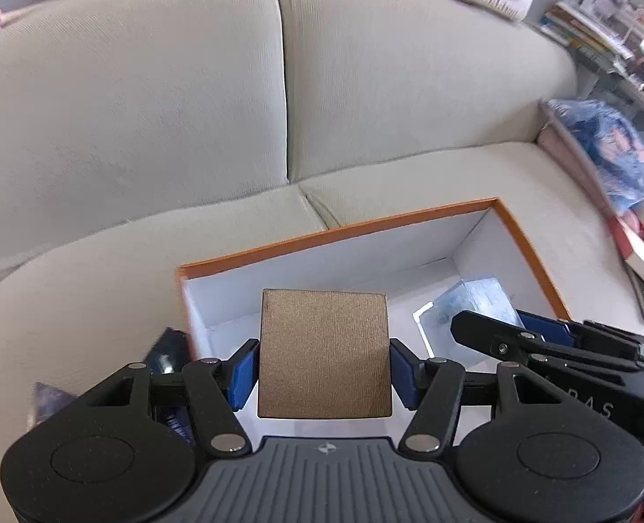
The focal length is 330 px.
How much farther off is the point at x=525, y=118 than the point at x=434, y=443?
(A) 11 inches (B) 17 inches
B
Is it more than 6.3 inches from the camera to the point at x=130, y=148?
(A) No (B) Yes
B
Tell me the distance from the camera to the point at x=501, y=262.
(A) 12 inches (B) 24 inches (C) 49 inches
A
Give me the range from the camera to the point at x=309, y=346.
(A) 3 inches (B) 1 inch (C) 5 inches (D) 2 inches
C
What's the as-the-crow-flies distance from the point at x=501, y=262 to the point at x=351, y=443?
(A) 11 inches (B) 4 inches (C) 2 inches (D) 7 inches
A
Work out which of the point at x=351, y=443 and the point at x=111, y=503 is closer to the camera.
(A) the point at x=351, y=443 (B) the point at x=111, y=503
B
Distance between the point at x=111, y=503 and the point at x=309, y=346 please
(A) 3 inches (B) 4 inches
B
